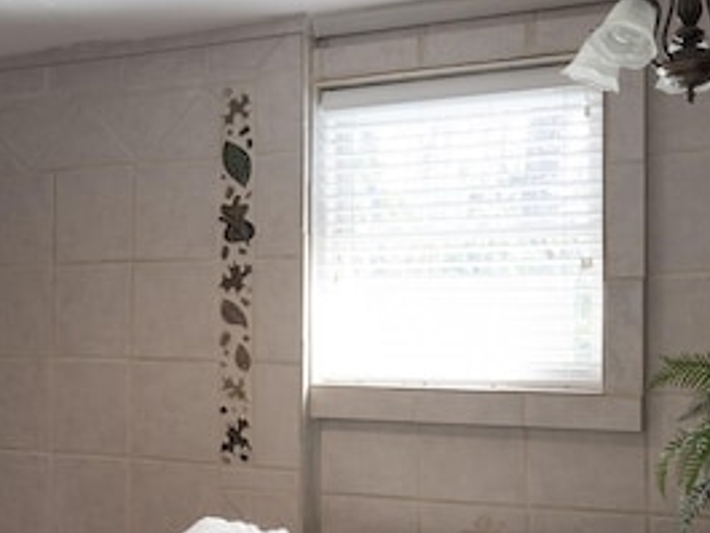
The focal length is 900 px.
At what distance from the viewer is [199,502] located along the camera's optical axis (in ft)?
9.20

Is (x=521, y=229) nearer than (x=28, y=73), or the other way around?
(x=521, y=229)

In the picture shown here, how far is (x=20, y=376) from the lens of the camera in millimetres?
3082

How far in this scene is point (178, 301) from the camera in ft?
9.52

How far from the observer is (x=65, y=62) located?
3.13 metres

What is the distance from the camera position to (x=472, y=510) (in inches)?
102

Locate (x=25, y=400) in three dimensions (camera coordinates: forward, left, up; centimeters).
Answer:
(307, 115, -47)

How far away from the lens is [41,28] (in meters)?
2.92

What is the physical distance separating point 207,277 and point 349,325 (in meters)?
0.48

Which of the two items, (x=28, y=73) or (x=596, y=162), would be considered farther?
(x=28, y=73)

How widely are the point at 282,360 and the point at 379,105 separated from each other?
83 centimetres

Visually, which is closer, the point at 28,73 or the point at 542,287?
the point at 542,287

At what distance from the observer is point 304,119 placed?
2815 millimetres

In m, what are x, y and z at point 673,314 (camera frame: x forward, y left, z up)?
(2.47, -0.87, -0.14)

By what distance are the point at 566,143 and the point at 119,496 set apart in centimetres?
180

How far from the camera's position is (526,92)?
2675mm

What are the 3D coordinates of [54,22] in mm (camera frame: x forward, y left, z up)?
(2874, 930, 741)

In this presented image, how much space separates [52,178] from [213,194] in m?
0.63

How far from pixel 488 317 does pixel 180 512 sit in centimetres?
117

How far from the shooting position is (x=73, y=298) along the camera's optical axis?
3037mm

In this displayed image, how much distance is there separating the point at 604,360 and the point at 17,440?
1984mm
